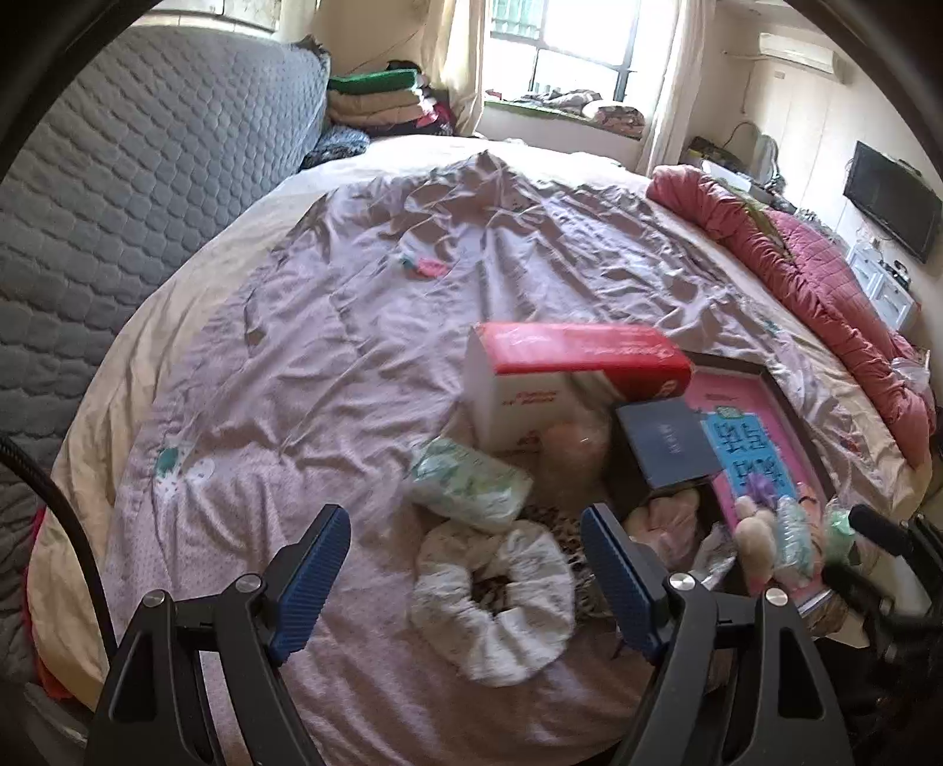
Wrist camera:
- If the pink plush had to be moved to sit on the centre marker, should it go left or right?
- Left
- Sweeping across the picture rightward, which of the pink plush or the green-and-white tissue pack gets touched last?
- The pink plush
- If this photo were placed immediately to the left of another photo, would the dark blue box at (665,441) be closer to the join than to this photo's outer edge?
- Yes
